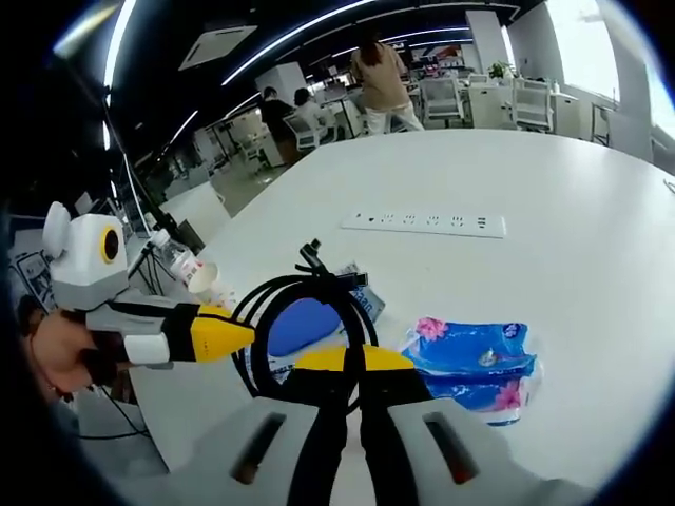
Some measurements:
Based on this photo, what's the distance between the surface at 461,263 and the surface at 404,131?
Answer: 88.2 in.
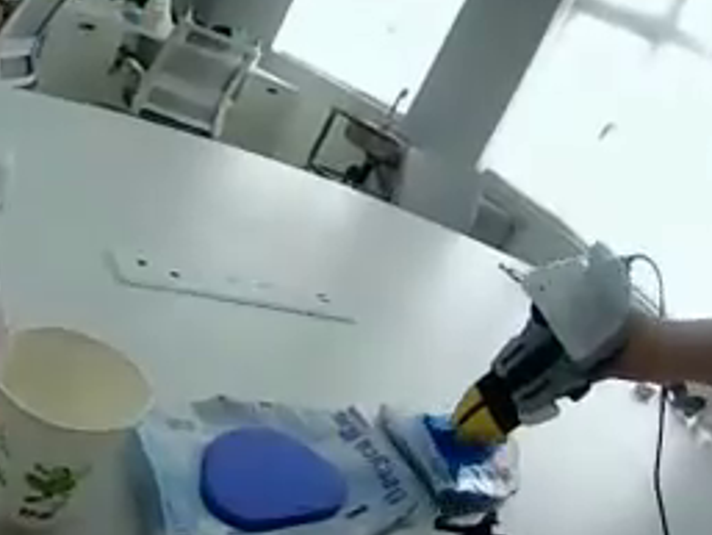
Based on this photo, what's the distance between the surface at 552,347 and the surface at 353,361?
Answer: 8.2 in.
